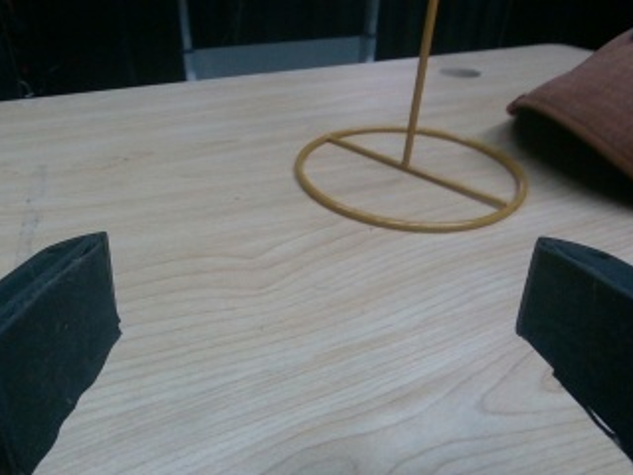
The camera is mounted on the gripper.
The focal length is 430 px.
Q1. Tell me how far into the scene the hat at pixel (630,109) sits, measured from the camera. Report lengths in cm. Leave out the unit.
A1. 29.2

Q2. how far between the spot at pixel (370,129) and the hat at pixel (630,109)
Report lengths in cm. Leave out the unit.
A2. 17.9

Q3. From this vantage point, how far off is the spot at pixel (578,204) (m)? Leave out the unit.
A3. 0.292

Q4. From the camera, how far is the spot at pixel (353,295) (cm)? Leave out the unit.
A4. 21.1

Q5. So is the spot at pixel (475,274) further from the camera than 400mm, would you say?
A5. no

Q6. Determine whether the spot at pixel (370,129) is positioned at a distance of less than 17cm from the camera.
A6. no

